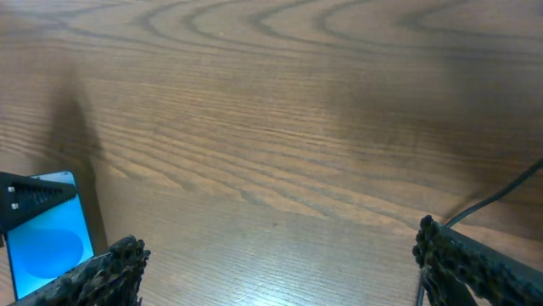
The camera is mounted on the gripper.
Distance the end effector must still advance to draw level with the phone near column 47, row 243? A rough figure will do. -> Still 0.16 meters.
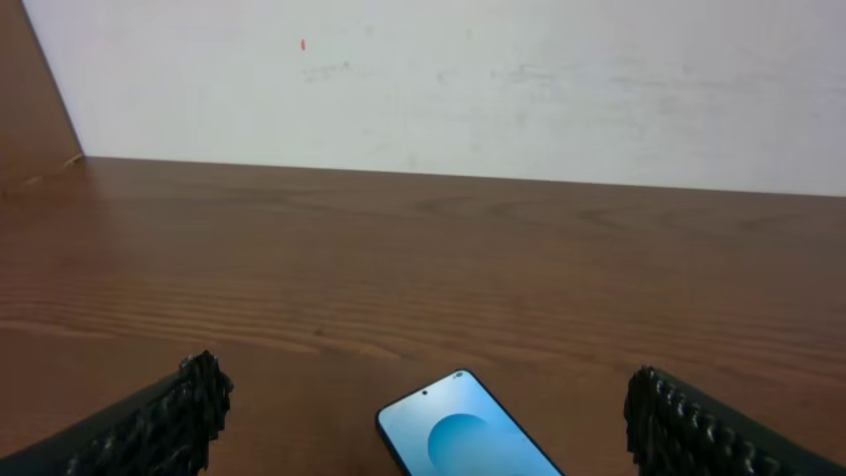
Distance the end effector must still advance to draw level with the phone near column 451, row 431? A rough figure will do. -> Still 0.11 meters.
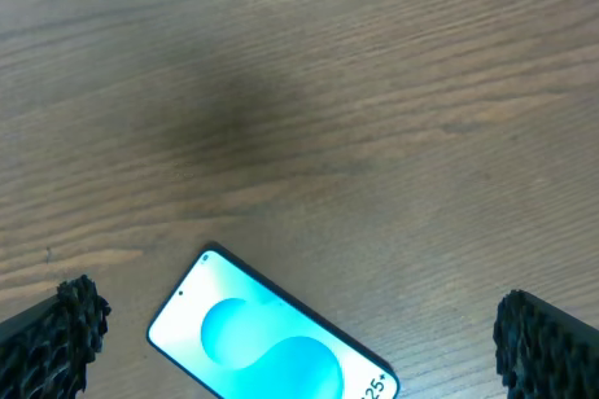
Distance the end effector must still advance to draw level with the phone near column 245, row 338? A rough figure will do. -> Still 0.13 meters.
